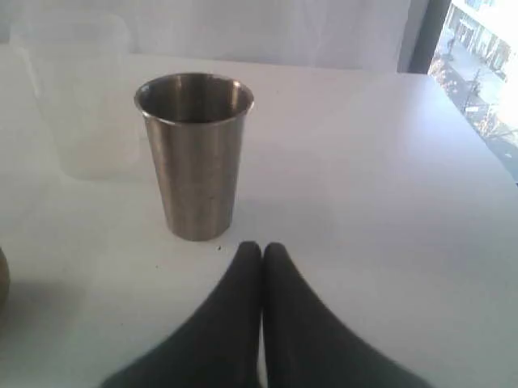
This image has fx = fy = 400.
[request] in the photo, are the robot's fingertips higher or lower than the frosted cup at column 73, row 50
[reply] lower
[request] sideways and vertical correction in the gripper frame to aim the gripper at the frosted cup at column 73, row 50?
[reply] left 156 mm, up 54 mm
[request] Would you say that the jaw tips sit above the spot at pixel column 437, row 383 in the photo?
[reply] yes
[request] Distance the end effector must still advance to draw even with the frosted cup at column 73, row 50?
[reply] 261 mm
